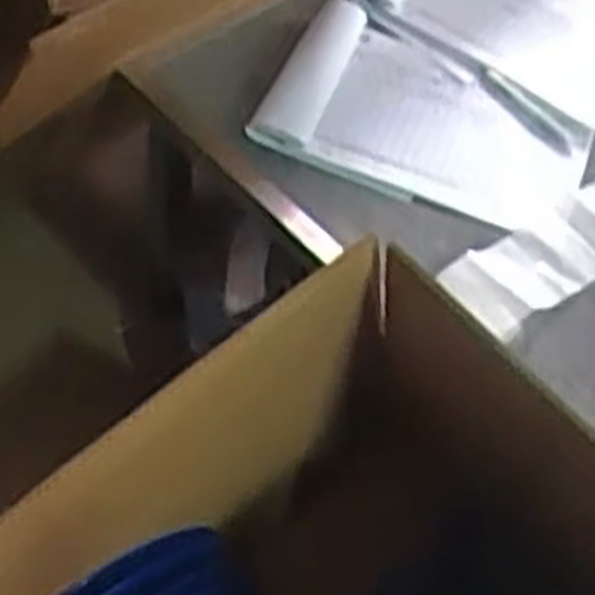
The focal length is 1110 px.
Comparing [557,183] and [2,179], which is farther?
[2,179]

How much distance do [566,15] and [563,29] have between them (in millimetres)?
29

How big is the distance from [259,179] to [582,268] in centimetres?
32.6

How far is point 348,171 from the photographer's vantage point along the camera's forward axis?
1111 mm

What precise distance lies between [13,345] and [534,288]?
2.454 ft

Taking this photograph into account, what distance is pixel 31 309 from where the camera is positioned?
145.2 cm

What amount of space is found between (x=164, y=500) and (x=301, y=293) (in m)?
0.233

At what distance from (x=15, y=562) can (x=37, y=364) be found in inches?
26.67

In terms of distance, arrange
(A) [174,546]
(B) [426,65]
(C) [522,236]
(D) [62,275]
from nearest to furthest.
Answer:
1. (A) [174,546]
2. (C) [522,236]
3. (B) [426,65]
4. (D) [62,275]

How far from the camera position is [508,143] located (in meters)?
1.187

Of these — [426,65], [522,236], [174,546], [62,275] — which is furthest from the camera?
[62,275]

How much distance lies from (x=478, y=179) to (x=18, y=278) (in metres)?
0.611

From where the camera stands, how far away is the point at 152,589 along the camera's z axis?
3.058ft

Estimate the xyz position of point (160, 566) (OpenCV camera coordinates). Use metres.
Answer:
(-0.116, 0.226, 0.945)

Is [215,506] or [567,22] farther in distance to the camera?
[567,22]

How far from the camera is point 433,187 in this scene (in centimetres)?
110.1

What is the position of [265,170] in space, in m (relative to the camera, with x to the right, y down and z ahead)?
(-0.032, -0.128, 1.113)

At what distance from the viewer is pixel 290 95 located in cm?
120.7

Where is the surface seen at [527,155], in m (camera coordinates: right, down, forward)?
(0.240, -0.149, 1.174)

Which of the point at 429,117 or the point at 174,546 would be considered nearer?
the point at 174,546

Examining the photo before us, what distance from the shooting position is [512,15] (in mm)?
1268

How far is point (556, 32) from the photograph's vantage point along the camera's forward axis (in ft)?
4.177

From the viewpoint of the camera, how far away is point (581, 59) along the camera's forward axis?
1.275 metres
